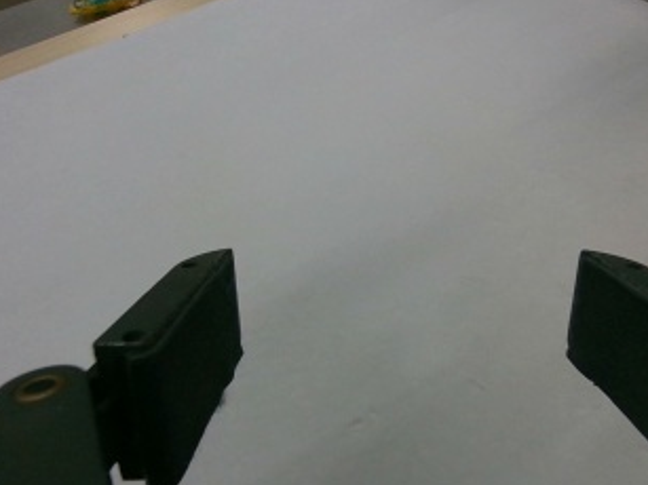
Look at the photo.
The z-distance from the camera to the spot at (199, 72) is 0.31 m.
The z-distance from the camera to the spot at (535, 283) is 0.17 m.
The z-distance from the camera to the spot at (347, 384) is 0.16 m.
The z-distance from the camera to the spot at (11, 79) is 0.35 m.
